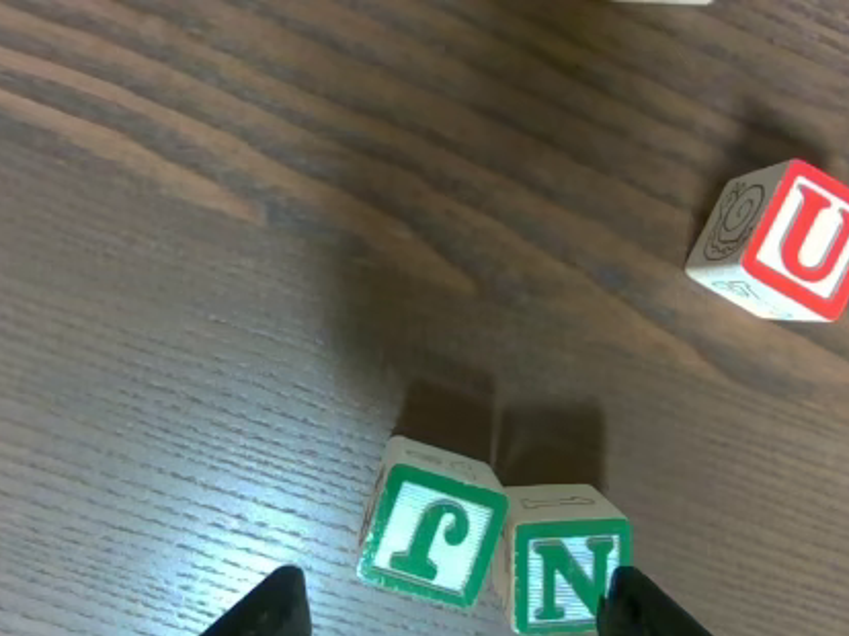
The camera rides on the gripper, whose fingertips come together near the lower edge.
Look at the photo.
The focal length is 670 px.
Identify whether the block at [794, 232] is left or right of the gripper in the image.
right
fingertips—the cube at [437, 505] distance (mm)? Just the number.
62
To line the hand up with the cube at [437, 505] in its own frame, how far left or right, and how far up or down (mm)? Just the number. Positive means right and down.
[-2, 25]
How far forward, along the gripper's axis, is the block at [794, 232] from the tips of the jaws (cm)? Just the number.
8.8
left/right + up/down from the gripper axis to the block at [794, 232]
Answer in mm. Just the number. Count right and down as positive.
[84, -32]
